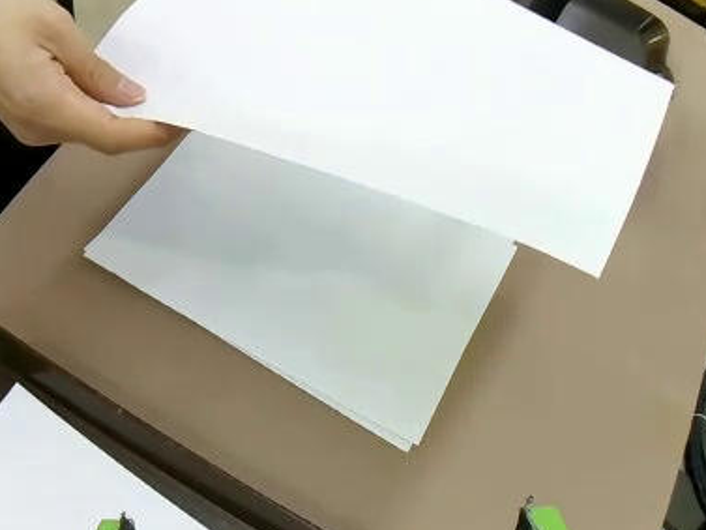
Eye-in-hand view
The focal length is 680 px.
Query: Tell me the distance from the camera to point (590, 64). (Unit: m) Leave out the unit.
Result: 0.411
Query: What's the camera's distance to point (255, 45)? (Unit: m) Leave out the unit.
Result: 0.384
Query: If I'm looking through this camera, how far away is point (214, 193)? (Unit: m) Leave out the unit.
Result: 0.554
Query: Figure out the depth difference between point (165, 274) and the closer point (81, 456)
(Unit: m) Leave out the unit.
Result: 0.083
Query: If I drew a straight line from point (165, 274) to point (390, 493), how long would it be? (Unit: m) Leave out the unit.
Result: 0.238
Query: How much is the distance from point (590, 64) to point (255, 45)? (Unit: m) Leave out the unit.
Result: 0.213
Query: What distance separates point (214, 193) from point (281, 364)? (Unit: m) Leave out the unit.
Result: 0.160
